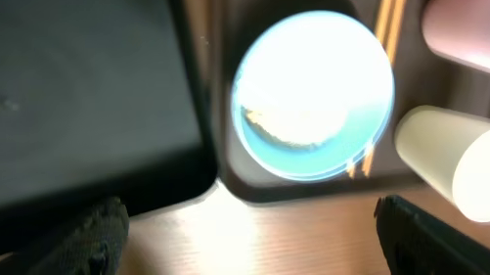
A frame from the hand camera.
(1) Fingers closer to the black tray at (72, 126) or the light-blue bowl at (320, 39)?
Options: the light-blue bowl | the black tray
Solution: the light-blue bowl
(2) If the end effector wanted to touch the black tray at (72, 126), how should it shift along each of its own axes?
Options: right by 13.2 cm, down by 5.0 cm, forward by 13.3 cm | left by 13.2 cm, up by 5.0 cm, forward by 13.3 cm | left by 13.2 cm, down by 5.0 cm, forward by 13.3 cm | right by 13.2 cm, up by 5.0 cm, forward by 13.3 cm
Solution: left by 13.2 cm, down by 5.0 cm, forward by 13.3 cm
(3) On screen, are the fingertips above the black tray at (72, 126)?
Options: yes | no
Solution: no
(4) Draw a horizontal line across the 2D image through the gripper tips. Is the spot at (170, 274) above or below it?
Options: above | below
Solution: below
